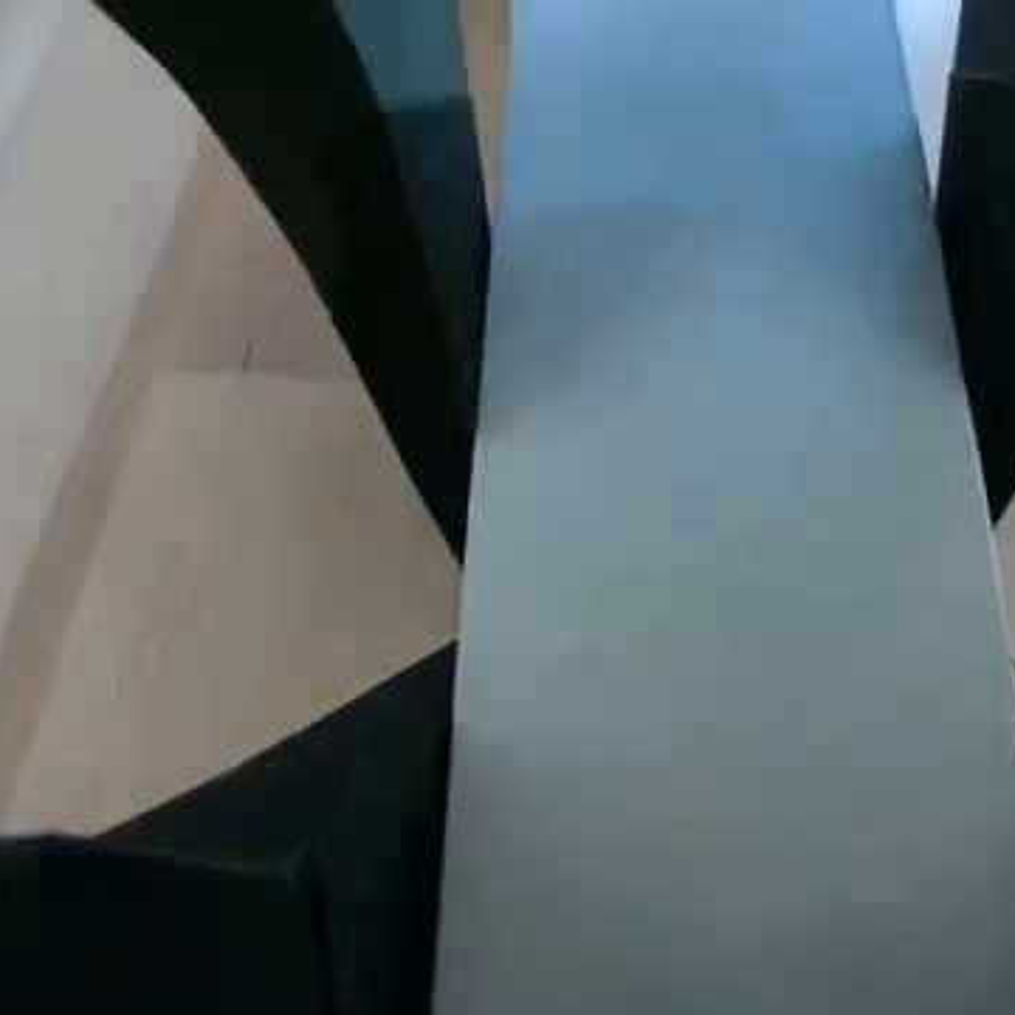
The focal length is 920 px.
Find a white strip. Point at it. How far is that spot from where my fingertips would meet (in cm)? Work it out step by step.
Where the fingertips would meet: pixel (718, 674), depth ≈ 11.0 cm
White strip: pixel (742, 835), depth ≈ 7.4 cm
Forward = object depth − fingertip depth = 7.4 − 11.0 = -3.6 cm
Right of the fingertips ≈ -0.1 cm
Down from the fingertips ≈ 0.7 cm
Total distance = √(forward² + right² + down²) = √((-3.6)² + (-0.1)² + 0.7²) = 3.7 cm
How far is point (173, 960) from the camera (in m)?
0.040
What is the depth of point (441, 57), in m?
0.083
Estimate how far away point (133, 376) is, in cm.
15.6
